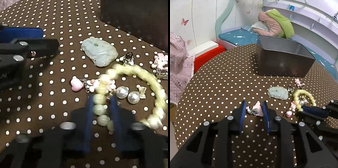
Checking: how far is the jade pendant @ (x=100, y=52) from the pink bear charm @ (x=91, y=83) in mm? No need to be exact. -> around 39mm
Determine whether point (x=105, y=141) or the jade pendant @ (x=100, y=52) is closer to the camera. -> point (x=105, y=141)
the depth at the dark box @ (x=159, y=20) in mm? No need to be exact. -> around 131mm
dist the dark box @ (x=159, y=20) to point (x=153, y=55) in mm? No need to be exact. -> around 42mm
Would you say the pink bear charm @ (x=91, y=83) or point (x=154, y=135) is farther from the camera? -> the pink bear charm @ (x=91, y=83)
